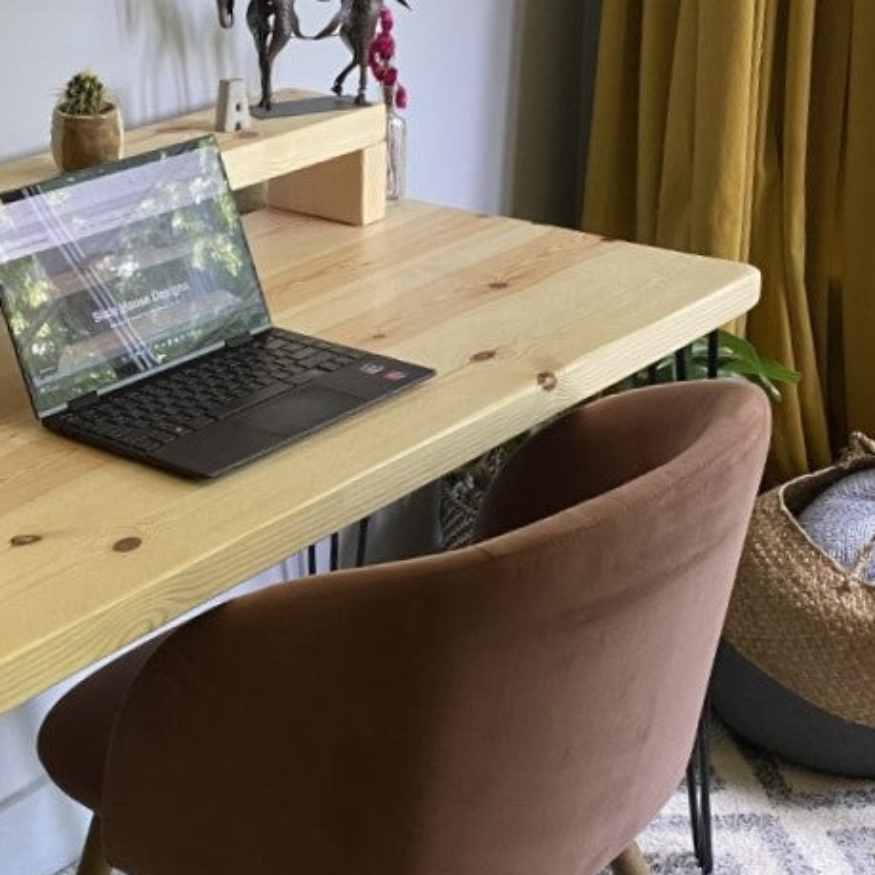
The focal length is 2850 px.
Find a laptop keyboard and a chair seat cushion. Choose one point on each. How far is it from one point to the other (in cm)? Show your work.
Laptop keyboard: at (208, 389), depth ≈ 236.7 cm
Chair seat cushion: at (88, 725), depth ≈ 241.8 cm
Gap in the image plane ≈ 29.6 cm
Depth gap = 241.8 − 236.7 = 5.1 cm
Total distance = √(gap in the image plane² + depth gap²) = √(29.6² + 5.1²) = 30.0 cm
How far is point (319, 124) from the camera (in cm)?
262.8
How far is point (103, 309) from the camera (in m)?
2.37
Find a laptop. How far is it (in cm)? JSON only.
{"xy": [162, 319], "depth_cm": 241.3}
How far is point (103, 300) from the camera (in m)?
2.37
